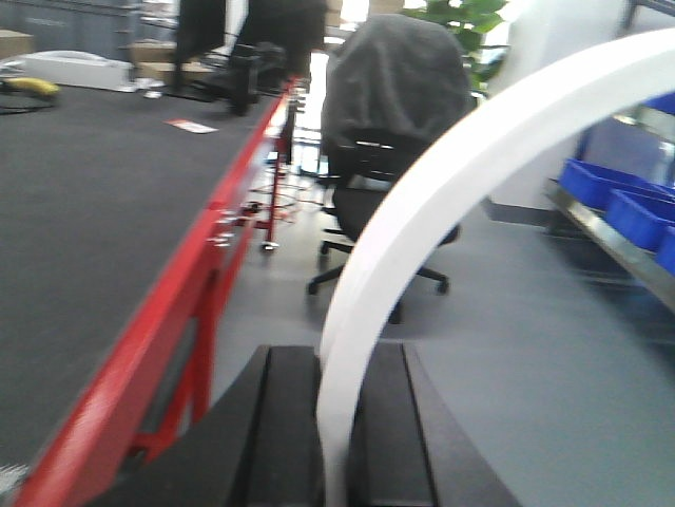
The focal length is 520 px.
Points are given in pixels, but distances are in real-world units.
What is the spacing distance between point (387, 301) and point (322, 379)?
0.061 ft

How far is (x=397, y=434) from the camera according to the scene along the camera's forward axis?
80 mm

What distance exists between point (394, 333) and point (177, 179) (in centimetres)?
114.2

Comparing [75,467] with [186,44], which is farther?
[186,44]

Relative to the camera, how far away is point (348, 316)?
0.087 metres

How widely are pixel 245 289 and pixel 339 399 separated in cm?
200.3

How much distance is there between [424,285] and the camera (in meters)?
2.266

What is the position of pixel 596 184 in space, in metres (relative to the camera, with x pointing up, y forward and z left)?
(0.211, 2.389, -1.226)

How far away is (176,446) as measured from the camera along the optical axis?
0.076 meters

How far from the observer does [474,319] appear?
2.079 metres

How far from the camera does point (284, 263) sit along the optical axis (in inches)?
89.97

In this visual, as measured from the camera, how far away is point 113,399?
448 millimetres

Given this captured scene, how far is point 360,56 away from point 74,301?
5.394 ft

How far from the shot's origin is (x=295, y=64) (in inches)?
91.72

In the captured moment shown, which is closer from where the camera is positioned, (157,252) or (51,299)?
(51,299)

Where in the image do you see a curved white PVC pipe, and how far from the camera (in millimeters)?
(421, 201), 84 millimeters

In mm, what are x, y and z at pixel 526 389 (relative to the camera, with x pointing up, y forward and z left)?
(-528, 1746, -665)

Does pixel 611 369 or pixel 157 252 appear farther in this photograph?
pixel 611 369
